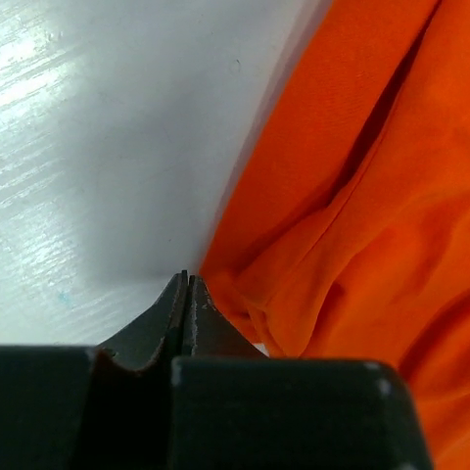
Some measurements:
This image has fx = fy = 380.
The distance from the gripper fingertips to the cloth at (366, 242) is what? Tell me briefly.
Close to 2.7 in.
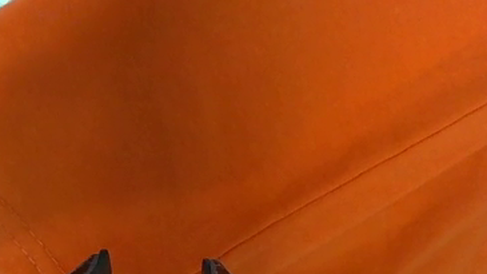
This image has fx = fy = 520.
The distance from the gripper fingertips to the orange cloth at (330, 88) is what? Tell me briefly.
Close to 3.2 in.
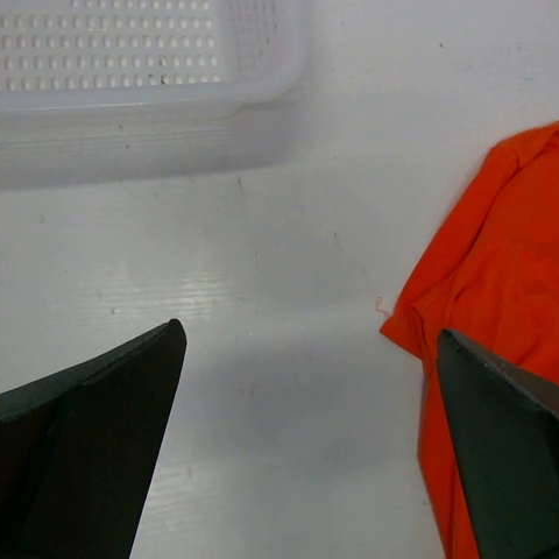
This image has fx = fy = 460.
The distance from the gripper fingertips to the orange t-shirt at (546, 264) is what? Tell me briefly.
Close to 12.1 in.
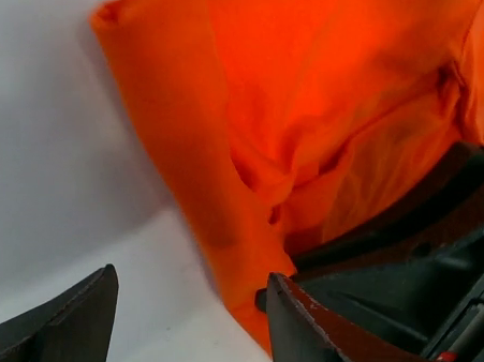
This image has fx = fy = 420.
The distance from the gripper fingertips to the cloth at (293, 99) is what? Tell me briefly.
Close to 4.2 in.
